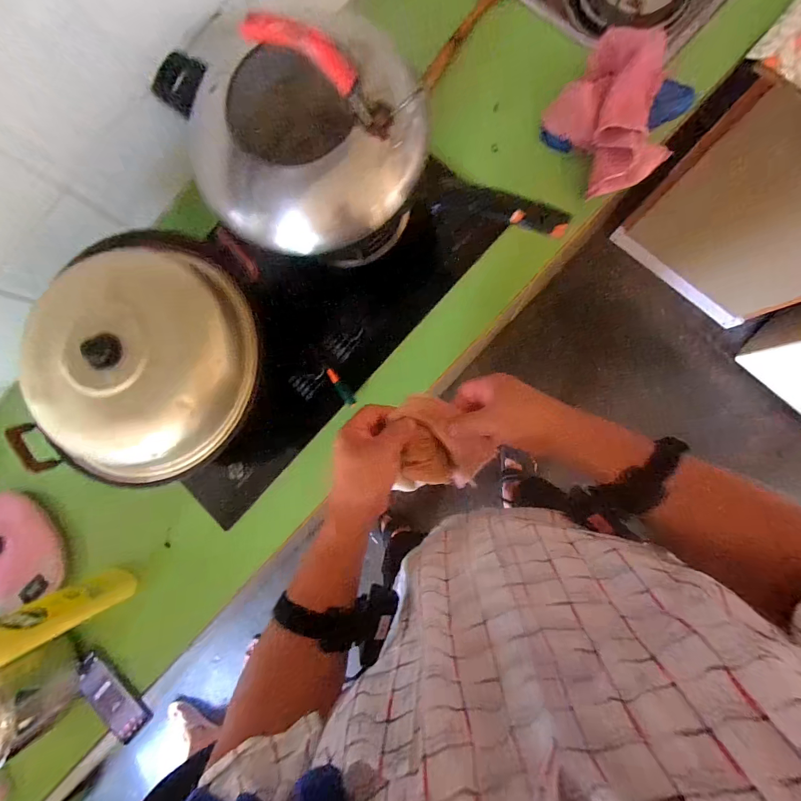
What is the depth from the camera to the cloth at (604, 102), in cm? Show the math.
Edges: (609, 30), (609, 194)
Actual size parallel to the image plane ≈ 25.3 cm
Size in the image = 194 - 30 = 164 px
Focal length ≈ 380 px
Depth = focal length · actual size / size in the image = 380 · 25.3 / 164 = 58.6 cm
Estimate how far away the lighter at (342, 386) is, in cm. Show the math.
Edges: (328, 368), (353, 405)
Actual size parallel to the image plane ≈ 7.7 cm
Size in the image = √((353 - 328)² + (405 - 368)²) = 45 px
Depth = focal length · actual size / size in the image = 380 · 7.7 / 45 = 65.0 cm
